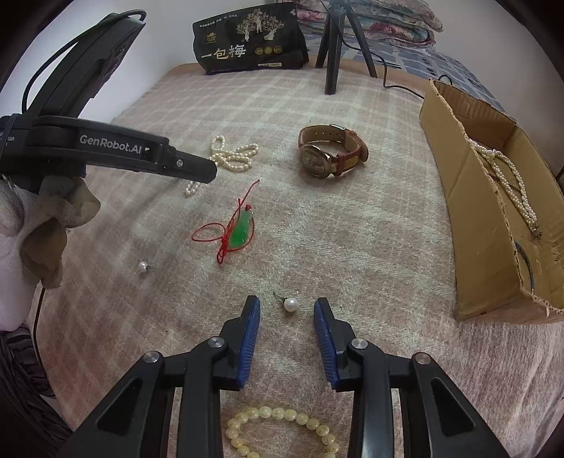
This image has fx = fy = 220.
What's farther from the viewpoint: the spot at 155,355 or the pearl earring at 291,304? The pearl earring at 291,304, by depth.
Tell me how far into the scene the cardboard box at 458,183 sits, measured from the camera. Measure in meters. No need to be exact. The cardboard box at 458,183 sits about 0.12 meters away.
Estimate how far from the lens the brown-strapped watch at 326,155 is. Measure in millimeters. The depth is 156 millimeters.
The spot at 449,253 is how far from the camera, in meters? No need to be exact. Estimated at 0.13 meters.
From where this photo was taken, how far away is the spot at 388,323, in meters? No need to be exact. The camera is 0.12 meters from the spot at 388,323.
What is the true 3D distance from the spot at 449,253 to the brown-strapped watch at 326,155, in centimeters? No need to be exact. approx 12 centimeters
